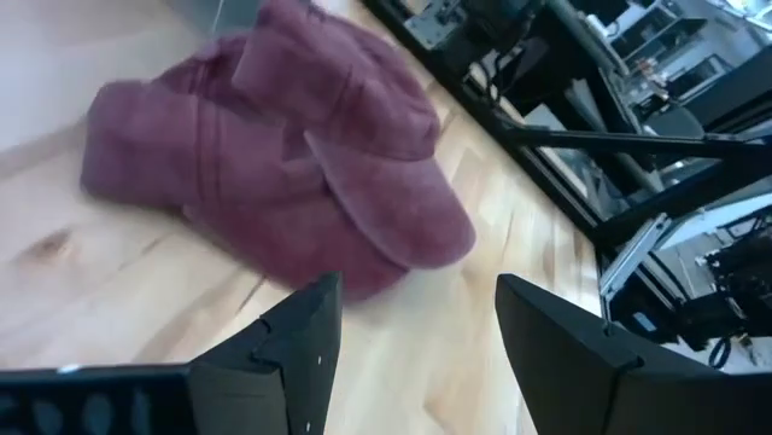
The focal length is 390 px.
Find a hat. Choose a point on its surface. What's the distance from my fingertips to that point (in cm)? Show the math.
Where the fingertips would meet: pixel (425, 289), depth: about 11.0 cm
Hat: pixel (274, 139), depth: about 21.8 cm
Ahead = object depth - fingertip depth = 21.8 - 11.0 = 10.8 cm
Right of the fingertips: about -7.4 cm
Down from the fingertips: about -6.4 cm
Straight-line distance = sqrt(ahead^2 + right^2 + down^2) = sqrt(10.8^2 + (-7.4)^2 + (-6.4)^2) = 14.6 cm
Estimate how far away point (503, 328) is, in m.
0.102
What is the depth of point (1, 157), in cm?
17.6
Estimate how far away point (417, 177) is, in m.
0.254
